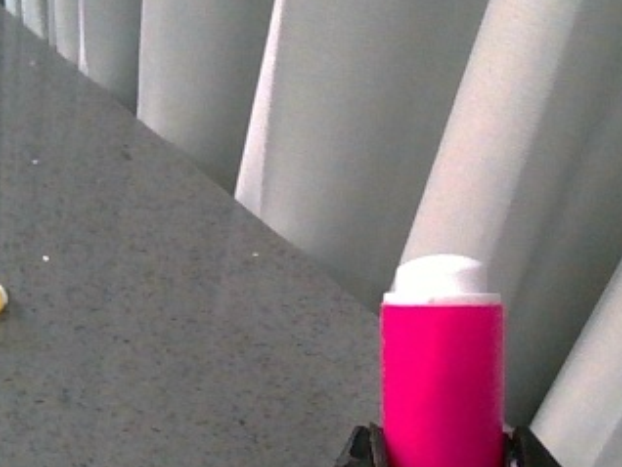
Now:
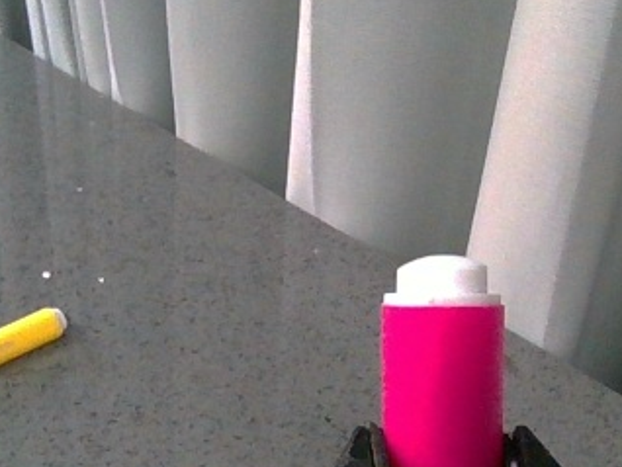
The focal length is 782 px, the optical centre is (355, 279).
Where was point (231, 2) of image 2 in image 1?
[205, 2]
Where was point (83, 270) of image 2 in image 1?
[29, 246]
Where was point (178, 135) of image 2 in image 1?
[139, 117]
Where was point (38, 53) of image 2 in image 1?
[9, 10]
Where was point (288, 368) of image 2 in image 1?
[212, 367]
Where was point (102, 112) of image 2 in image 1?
[67, 82]
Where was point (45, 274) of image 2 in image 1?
out of view
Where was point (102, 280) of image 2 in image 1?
[47, 258]
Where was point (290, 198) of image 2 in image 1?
[238, 196]
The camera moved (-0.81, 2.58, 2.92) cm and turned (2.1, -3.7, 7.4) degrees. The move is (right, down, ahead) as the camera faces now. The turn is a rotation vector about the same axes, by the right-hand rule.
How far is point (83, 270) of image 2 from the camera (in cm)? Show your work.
In image 1: (29, 246)
Lens distortion: small
With the camera's turn undone = (29, 246) rotated by (-2.1, 3.7, -7.4) degrees = (87, 313)
Parallax in y = 313 − 270 = 43 px
Pixels from centre = 313 − 279 = 34 px
Depth = (focal length × move down − pixels from centre × move ahead) ÷ parallax = (782 × 2.58 − 34 × 2.92) ÷ 43 = (2017.56 − 99.28) ÷ 43 = 1918.28 ÷ 43 = 44.6 cm
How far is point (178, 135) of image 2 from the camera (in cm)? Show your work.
In image 1: (139, 117)
Lens distortion: small
With the camera's turn undone = (139, 117) rotated by (-2.1, 3.7, -7.4) degrees = (177, 174)
Parallax in y = 174 − 135 = 39 px
Pixels from centre = 174 − 279 = -105 px
Depth = (focal length × move down − pixels from centre × move ahead) ÷ parallax = (782 × 2.58 − (-105) × 2.92) ÷ 39 = (2017.56 − (-306.6)) ÷ 39 = 2324.16 ÷ 39 = 59.6 cm
